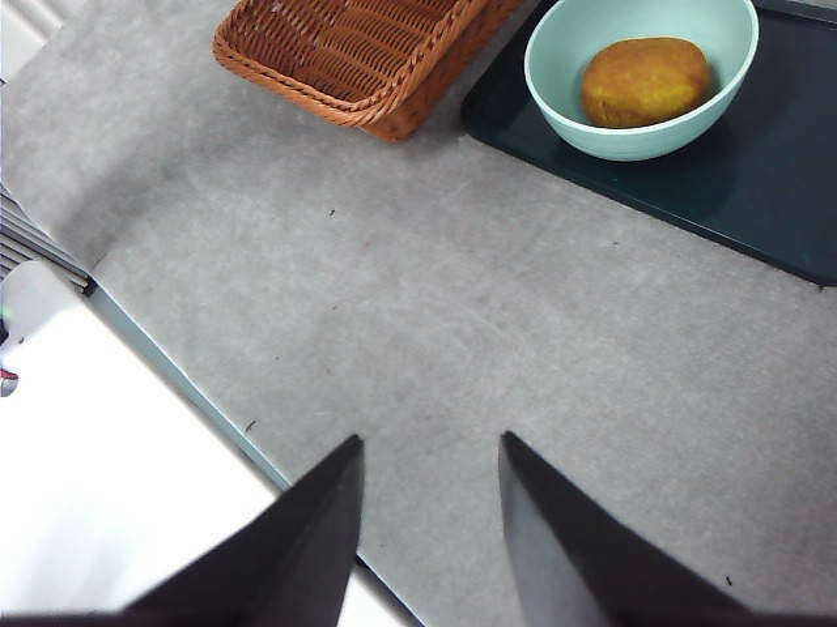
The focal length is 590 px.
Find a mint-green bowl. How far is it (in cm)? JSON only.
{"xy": [577, 26], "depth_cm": 37.0}
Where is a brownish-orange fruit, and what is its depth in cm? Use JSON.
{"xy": [646, 81], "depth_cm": 32.5}
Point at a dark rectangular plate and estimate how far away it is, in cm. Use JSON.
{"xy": [751, 186], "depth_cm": 32.8}
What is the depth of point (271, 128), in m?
0.485
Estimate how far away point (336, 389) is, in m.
0.366
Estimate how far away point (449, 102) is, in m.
0.433
